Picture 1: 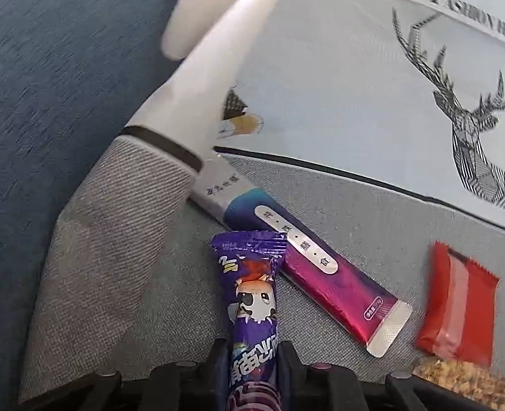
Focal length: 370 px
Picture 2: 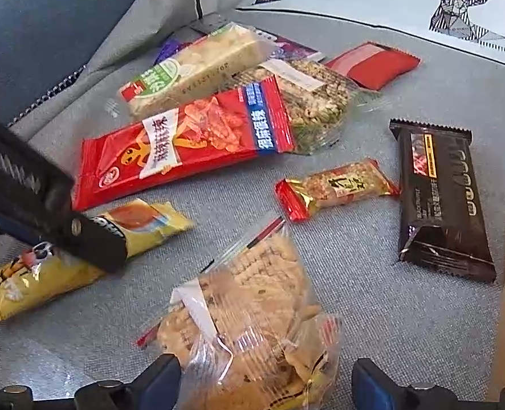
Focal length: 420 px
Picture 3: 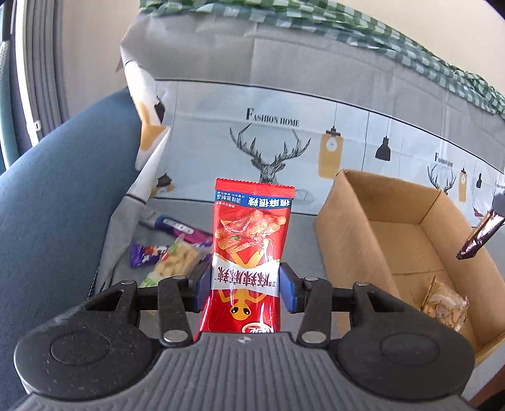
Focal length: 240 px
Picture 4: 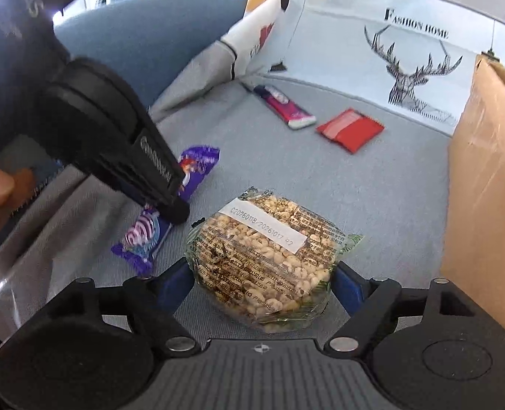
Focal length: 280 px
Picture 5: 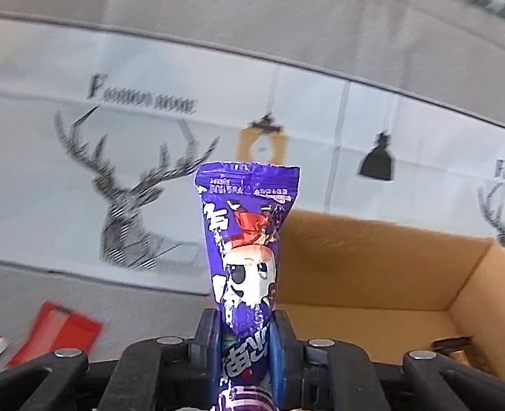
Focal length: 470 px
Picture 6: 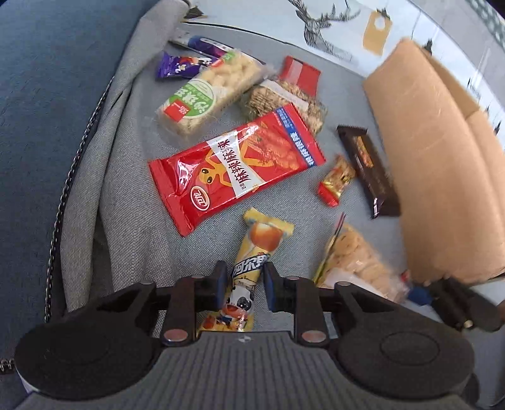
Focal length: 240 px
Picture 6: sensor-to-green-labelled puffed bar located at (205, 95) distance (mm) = 186
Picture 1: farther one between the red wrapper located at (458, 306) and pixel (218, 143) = pixel (218, 143)
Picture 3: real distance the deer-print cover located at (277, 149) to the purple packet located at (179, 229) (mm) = 302
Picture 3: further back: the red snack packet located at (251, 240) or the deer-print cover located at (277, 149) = deer-print cover
